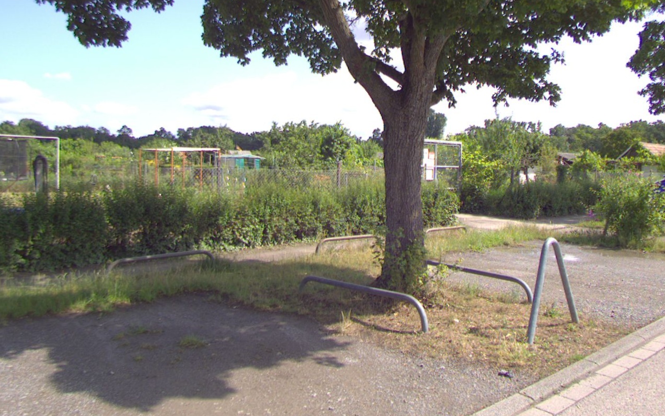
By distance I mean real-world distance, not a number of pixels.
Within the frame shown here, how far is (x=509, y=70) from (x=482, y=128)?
56.2 ft

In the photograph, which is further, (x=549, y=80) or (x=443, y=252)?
(x=443, y=252)

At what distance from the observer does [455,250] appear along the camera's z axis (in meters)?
9.82

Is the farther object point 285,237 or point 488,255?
point 285,237

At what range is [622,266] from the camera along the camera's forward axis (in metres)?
8.65

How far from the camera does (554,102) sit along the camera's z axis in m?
5.92

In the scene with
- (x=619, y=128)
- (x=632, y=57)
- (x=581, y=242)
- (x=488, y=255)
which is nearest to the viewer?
(x=488, y=255)

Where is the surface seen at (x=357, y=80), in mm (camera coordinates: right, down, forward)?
(259, -1260, 5271)

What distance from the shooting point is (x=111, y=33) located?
6.26 m

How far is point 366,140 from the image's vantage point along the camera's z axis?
49.6 metres

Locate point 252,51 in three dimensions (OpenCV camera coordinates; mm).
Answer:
(-1334, -2512, 8550)

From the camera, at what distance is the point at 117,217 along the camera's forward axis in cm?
850

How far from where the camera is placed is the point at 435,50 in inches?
215

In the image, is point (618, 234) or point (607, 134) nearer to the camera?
point (618, 234)

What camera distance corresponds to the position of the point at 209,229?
956 cm

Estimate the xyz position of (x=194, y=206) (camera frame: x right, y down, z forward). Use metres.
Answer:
(-2.47, -0.03, 9.34)

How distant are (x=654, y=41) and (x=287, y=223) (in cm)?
1657

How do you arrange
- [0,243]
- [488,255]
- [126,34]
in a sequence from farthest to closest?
1. [488,255]
2. [0,243]
3. [126,34]

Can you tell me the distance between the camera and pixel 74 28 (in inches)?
238

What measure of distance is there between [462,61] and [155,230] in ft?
18.3

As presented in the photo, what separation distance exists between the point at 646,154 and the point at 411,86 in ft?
112

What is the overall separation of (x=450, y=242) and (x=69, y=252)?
263 inches

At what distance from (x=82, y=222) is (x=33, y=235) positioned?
665 mm
